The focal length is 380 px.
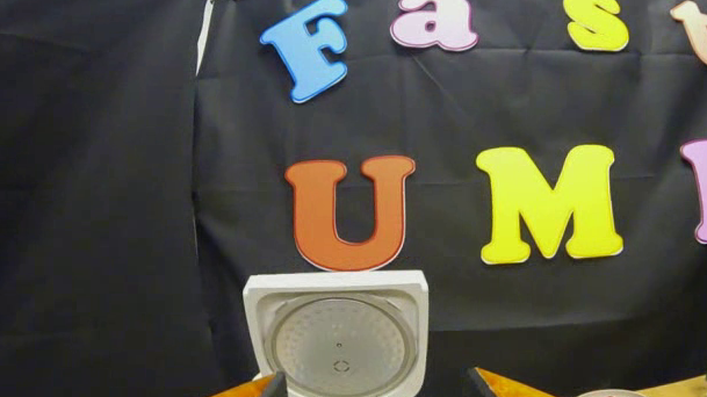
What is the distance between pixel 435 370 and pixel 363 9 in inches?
40.13

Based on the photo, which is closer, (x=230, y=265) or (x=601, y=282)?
(x=601, y=282)

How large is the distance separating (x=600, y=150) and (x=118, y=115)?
1090mm

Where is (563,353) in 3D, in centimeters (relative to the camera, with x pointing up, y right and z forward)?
(-37.9, 44.9, 64.1)

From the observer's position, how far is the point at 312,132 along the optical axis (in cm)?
86.6

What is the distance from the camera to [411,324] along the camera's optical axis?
1.330ft

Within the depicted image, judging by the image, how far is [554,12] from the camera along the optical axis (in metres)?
0.728

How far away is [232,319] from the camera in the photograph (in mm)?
833

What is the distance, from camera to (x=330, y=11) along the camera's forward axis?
89.3 centimetres

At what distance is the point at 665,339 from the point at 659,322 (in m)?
0.063

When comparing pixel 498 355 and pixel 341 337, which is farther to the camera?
pixel 498 355

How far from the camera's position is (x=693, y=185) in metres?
0.576

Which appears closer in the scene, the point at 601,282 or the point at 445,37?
the point at 601,282

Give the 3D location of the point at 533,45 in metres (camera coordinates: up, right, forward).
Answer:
(0.424, 0.420, 0.743)

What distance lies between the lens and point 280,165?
34.18 inches

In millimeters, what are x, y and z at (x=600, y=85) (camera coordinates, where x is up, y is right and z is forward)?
(312, 568, 688)

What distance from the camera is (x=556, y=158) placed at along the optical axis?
0.712m

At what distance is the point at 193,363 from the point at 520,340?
75.6 cm

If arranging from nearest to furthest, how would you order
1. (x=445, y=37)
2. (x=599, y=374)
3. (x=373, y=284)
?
(x=373, y=284) → (x=599, y=374) → (x=445, y=37)

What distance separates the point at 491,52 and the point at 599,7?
378 millimetres

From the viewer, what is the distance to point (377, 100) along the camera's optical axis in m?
0.836

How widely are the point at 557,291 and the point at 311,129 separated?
2.282ft

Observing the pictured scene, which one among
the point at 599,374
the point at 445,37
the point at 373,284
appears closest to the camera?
the point at 373,284
